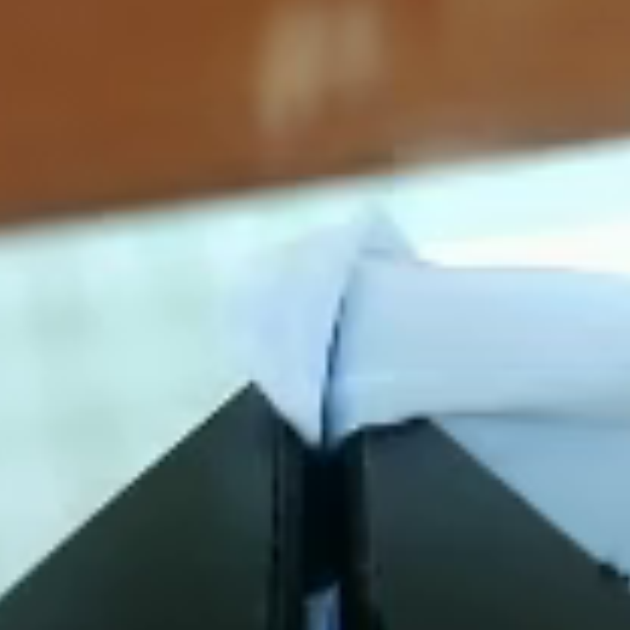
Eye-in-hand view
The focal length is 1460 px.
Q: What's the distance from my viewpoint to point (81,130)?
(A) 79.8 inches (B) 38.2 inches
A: B
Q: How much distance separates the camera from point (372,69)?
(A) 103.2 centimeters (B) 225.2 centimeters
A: A
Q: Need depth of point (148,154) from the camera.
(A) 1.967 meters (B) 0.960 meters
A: B
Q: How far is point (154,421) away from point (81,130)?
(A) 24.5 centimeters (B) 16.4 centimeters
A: A
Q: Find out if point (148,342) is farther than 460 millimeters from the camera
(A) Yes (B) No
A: A
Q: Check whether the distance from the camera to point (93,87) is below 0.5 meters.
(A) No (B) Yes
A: A
